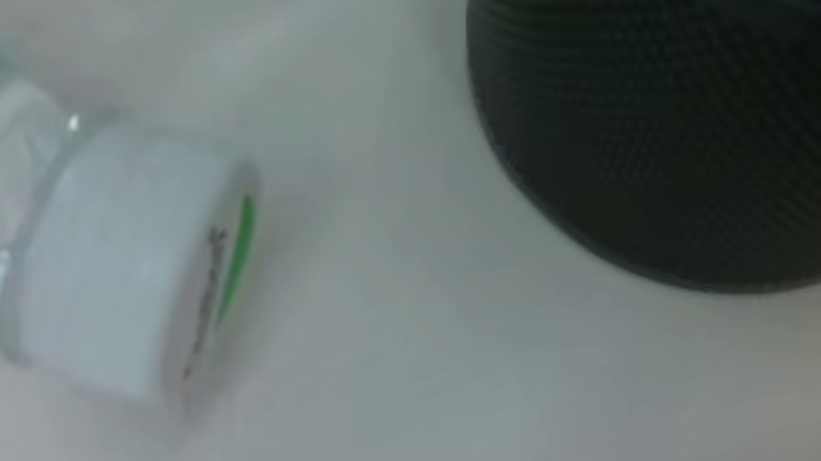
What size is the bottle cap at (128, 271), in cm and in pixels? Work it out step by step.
Real span ≈ 3.2 cm
Opposite edges: (87, 386), (178, 135)
Span in pixels = √((178 - 87)² + (386 - 135)²) = 267 px
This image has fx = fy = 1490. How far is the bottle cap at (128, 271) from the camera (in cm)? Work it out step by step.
Depth = focal length × real span / span in pixels = 1490 × 3.2 / 267 = 17.9 cm
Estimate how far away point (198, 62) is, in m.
0.225
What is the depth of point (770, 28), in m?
0.127
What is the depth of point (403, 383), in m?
0.212
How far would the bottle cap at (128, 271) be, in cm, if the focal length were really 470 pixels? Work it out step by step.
Depth = focal length × real span / span in pixels = 470 × 3.2 / 267 = 5.6 cm
